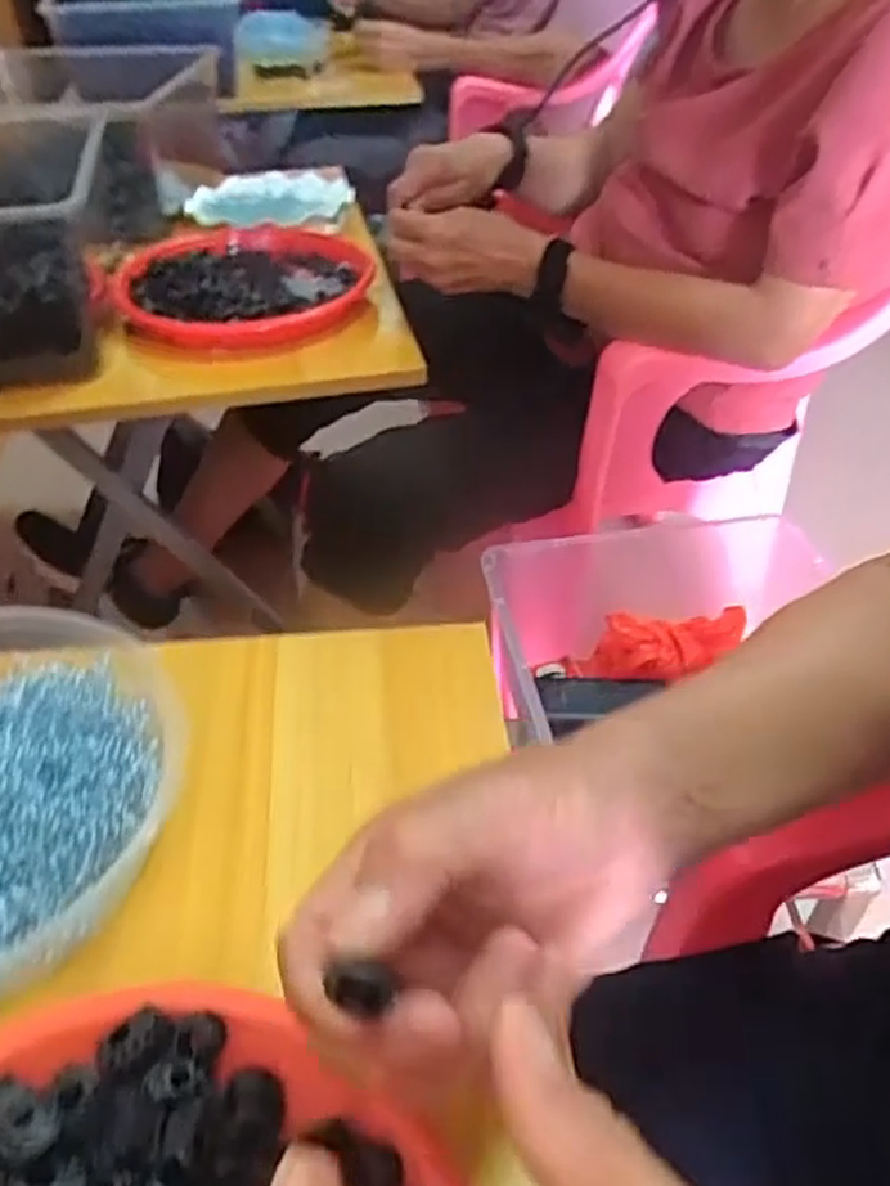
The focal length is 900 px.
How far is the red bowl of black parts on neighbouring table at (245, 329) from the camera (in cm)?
86.2
